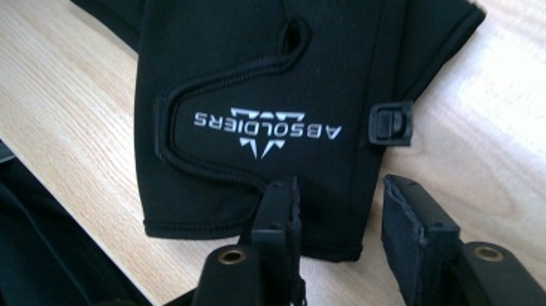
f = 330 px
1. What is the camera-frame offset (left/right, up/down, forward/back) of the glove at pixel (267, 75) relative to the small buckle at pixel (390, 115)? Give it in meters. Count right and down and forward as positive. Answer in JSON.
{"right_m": -0.039, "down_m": -0.015, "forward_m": 0.007}
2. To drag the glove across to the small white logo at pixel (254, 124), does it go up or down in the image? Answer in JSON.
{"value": "down"}
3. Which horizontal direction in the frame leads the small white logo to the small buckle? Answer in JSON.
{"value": "right"}
